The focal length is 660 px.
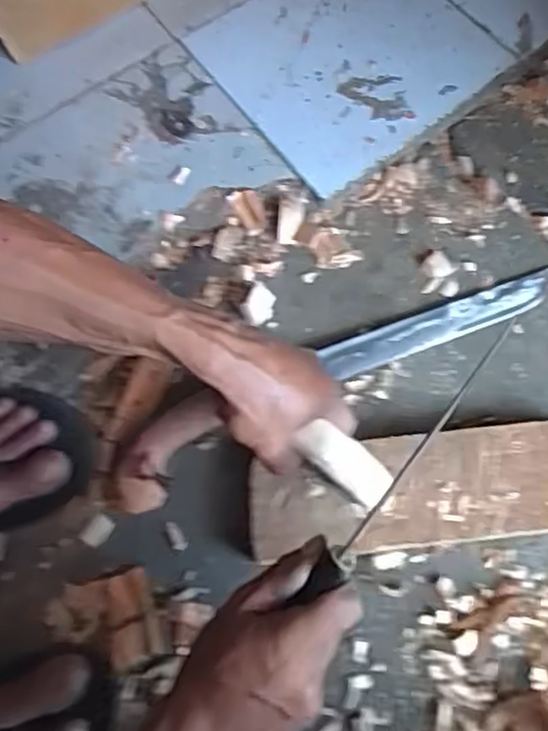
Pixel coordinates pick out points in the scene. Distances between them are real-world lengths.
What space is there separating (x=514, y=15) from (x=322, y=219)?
0.346 metres

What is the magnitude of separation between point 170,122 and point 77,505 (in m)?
0.381

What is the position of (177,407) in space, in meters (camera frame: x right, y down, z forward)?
(-0.079, 0.028, 0.622)

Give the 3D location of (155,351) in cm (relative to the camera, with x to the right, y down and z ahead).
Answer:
(-7.3, -1.4, 45.3)

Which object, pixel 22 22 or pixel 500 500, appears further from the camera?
pixel 22 22

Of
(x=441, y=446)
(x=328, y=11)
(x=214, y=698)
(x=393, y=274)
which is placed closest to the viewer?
(x=214, y=698)

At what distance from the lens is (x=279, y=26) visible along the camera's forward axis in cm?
72.0

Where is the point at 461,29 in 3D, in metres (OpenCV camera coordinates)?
(0.218, -0.393, 0.685)

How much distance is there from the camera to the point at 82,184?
70.6 cm

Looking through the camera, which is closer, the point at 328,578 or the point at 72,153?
the point at 328,578

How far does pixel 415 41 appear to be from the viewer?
0.690 metres

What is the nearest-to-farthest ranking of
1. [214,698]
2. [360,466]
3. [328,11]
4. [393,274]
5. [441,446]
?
1. [214,698]
2. [360,466]
3. [441,446]
4. [393,274]
5. [328,11]

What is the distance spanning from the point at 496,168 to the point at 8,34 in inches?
21.38

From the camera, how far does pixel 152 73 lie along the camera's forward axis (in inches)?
28.76

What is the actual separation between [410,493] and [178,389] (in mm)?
223

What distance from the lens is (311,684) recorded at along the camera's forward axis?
45.6 cm

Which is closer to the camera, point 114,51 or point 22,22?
point 22,22

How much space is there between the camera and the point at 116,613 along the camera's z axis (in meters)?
0.597

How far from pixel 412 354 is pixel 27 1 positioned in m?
0.531

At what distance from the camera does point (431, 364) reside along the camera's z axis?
0.613m

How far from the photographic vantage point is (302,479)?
22.90 inches

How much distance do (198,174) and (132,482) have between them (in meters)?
0.301

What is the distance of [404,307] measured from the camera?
2.053 ft
